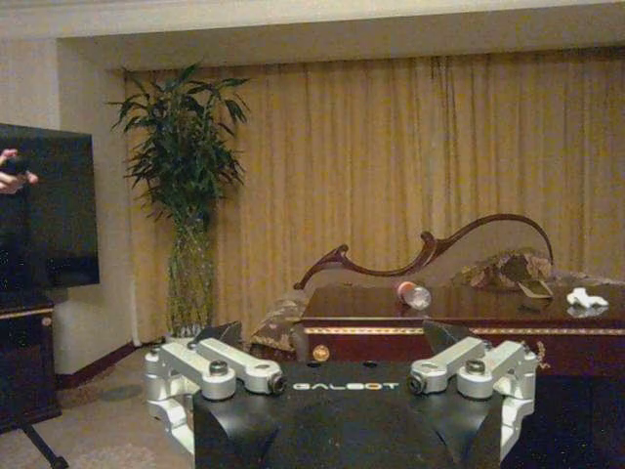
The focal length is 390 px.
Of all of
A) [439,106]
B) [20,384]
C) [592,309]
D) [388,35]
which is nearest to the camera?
[592,309]

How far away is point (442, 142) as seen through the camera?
3.05m

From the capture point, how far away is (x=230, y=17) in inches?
92.43

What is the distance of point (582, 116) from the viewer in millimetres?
2979

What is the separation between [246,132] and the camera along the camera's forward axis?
3.15 meters

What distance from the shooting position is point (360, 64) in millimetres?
3074

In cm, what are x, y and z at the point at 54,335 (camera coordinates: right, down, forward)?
(-170.0, 63.0, 248.8)

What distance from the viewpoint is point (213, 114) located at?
3153 mm

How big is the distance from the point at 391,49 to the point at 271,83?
969 mm

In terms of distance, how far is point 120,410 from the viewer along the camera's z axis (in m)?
2.23

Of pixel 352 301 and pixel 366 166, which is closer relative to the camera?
pixel 352 301

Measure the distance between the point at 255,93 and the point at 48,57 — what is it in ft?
4.62

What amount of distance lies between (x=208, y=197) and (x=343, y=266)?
1003 millimetres

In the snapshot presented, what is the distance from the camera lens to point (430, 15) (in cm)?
227.3

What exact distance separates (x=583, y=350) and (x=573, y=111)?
108.02 inches

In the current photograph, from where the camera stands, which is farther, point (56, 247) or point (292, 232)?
point (292, 232)

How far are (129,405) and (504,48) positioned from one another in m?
3.59

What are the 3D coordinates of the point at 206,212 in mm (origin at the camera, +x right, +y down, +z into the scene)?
(-738, -184, 2634)

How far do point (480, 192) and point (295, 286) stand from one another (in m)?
1.67

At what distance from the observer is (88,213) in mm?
2381

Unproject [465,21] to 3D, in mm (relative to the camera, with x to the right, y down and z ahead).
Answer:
(941, -1358, 2370)

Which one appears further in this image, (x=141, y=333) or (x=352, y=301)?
(x=141, y=333)

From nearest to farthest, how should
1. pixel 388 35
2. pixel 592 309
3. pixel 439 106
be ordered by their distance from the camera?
pixel 592 309, pixel 388 35, pixel 439 106
